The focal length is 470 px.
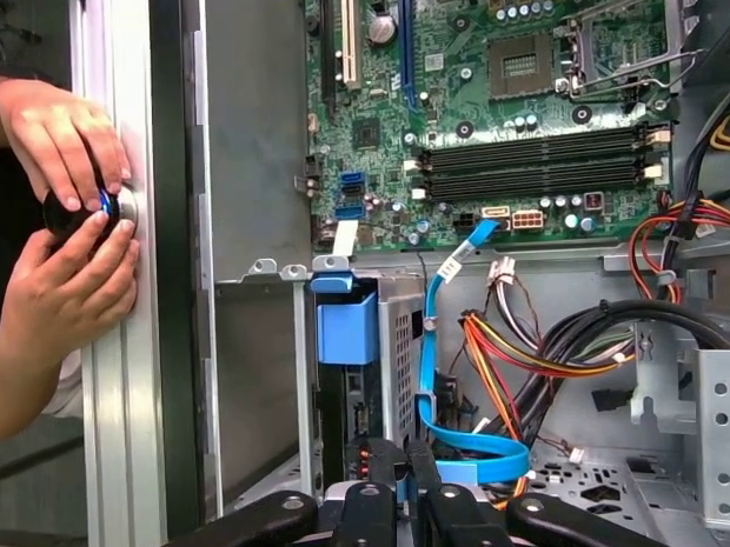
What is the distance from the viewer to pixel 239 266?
28.2 cm

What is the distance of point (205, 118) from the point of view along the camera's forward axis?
21.6cm

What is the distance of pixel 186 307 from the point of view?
0.696ft

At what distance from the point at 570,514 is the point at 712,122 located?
0.265 meters

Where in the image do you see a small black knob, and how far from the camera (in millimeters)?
[78,209], 406 millimeters

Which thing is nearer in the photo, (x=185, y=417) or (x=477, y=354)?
(x=185, y=417)

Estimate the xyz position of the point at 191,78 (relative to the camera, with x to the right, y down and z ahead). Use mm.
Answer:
(-81, -91, 217)

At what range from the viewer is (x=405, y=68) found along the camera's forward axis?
1.093 ft

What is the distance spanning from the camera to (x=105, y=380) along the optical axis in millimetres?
458

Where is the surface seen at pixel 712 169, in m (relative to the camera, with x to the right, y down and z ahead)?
(0.215, -0.064, 0.284)

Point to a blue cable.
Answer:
(429, 357)

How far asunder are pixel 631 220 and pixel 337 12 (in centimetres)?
25.9

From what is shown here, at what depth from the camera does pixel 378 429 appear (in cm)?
21.0

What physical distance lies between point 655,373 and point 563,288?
0.082 meters

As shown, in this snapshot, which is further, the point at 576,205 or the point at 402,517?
the point at 576,205

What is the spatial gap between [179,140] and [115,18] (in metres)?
0.343

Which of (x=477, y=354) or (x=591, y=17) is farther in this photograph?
(x=591, y=17)

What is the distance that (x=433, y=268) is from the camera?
0.343 m

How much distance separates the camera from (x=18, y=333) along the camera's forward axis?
0.429 metres
